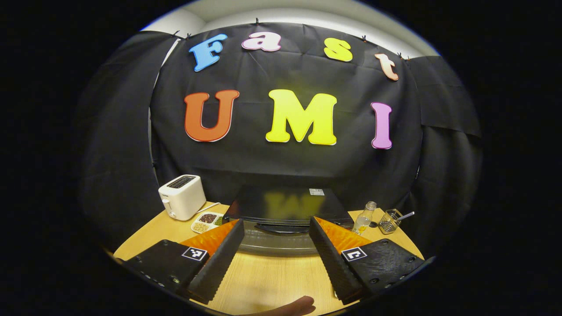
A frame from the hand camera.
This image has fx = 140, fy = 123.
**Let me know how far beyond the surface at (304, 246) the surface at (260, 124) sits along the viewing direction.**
About 0.286 meters.

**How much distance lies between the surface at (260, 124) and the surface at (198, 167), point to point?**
I get 0.394 meters.

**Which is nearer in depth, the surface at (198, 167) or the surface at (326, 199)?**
The surface at (326, 199) is in front.

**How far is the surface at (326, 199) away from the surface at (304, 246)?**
It's about 0.173 meters.

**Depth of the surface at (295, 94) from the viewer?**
0.597 meters or so.

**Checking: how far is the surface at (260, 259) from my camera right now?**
0.318 meters from the camera.

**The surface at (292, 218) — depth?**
Around 0.292 meters.

